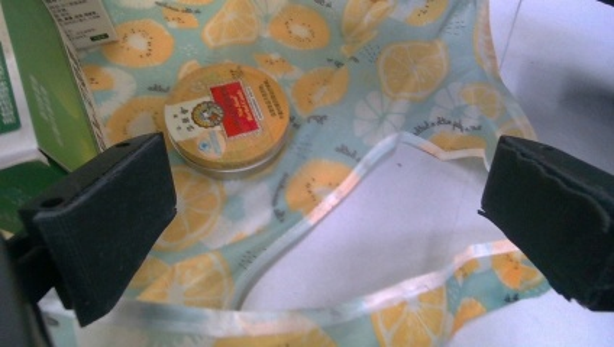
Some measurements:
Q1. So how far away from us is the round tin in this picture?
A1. 17.4 centimeters

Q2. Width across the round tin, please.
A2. 6.7 centimeters

